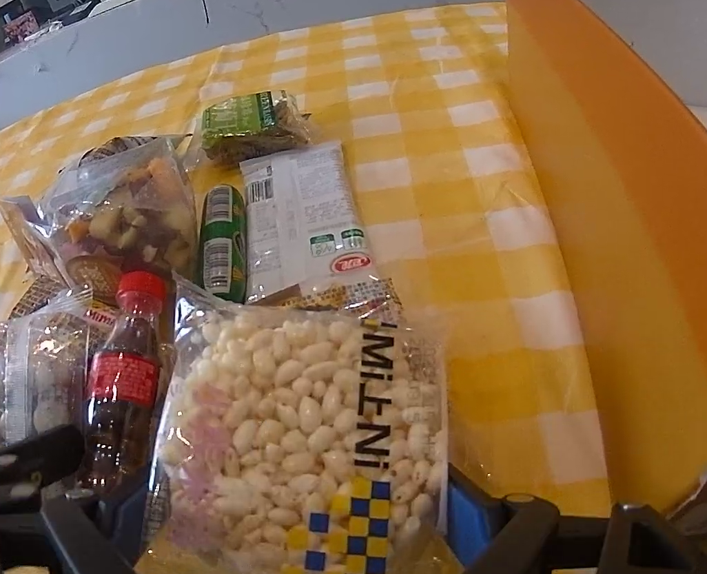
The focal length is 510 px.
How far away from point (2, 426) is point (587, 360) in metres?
0.234

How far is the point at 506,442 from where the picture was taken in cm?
16.8

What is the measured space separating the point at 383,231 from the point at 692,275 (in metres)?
0.165

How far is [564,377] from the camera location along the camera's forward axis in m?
0.181

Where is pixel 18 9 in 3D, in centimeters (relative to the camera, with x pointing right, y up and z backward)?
(-126.1, 114.9, -149.4)

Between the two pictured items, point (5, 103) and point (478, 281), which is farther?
point (5, 103)

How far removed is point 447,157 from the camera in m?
0.284

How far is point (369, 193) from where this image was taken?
10.67 inches

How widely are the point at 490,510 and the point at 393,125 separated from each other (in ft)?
0.870

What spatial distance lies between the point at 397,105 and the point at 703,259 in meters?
0.269

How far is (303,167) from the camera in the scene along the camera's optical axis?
0.281m

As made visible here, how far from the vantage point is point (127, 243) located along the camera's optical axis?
0.668 feet

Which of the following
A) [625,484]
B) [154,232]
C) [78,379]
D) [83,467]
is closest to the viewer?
[625,484]

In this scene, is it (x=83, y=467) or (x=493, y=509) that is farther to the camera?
(x=83, y=467)

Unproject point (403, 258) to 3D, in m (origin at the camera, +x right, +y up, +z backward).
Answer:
(0.023, 0.013, -0.235)

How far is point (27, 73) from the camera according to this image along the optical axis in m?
1.454

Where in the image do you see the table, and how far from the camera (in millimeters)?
[482, 215], 247 millimeters

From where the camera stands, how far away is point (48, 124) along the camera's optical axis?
46.0 cm
